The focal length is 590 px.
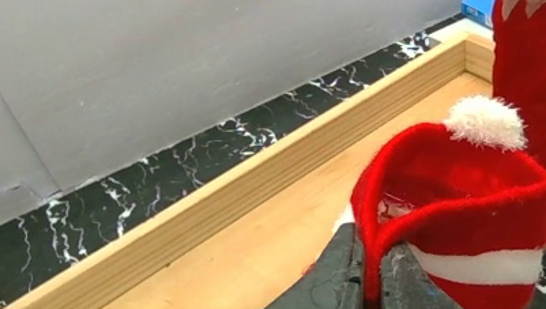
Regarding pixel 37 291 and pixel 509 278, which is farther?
pixel 37 291

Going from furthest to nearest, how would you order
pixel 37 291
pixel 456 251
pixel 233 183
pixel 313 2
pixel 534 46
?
pixel 313 2 → pixel 233 183 → pixel 37 291 → pixel 534 46 → pixel 456 251

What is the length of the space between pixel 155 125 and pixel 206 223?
0.18m

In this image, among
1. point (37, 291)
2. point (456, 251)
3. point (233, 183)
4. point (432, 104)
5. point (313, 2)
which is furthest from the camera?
point (313, 2)

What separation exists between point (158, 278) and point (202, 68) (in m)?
0.26

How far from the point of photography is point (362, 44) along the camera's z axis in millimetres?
783

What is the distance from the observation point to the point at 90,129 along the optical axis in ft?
2.26

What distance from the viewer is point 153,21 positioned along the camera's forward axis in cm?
65.9

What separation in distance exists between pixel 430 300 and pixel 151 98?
2.076 ft

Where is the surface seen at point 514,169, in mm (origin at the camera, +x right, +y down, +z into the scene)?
(61, 4, 142)

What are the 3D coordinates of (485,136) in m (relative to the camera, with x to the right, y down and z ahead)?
(0.054, -0.005, 0.144)

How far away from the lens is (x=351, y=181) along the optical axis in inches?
23.61

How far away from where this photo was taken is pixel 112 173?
2.349ft

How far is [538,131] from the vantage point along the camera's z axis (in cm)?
32.8

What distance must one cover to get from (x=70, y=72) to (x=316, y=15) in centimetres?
28.6

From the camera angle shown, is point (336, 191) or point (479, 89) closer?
point (336, 191)

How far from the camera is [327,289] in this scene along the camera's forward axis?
100mm

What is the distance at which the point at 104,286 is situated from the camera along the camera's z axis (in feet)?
1.79

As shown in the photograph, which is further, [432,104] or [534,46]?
[432,104]

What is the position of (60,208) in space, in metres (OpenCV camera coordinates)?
(-0.225, 0.060, 0.687)

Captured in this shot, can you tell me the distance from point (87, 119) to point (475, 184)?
0.59 metres

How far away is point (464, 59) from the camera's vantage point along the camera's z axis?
69.1 cm

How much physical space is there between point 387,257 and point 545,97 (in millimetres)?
241
